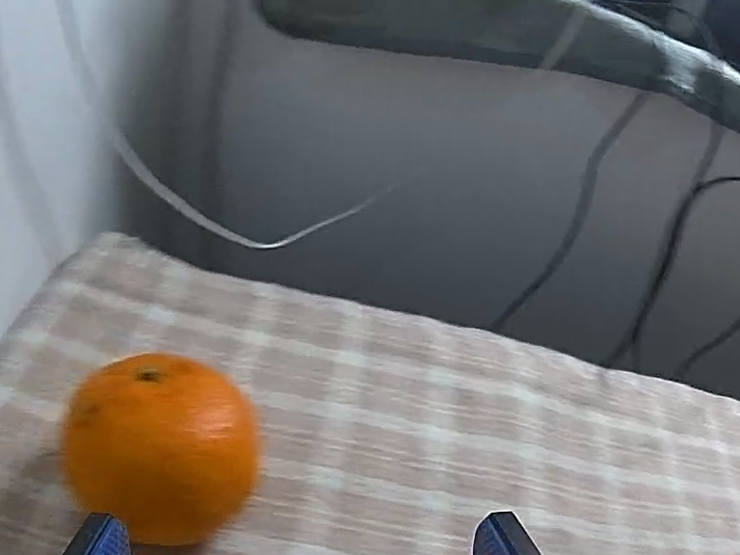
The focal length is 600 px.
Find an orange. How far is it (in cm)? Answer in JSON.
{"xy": [160, 440], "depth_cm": 18.4}
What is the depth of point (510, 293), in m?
0.47
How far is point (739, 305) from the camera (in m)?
0.43
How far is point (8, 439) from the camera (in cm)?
22.6
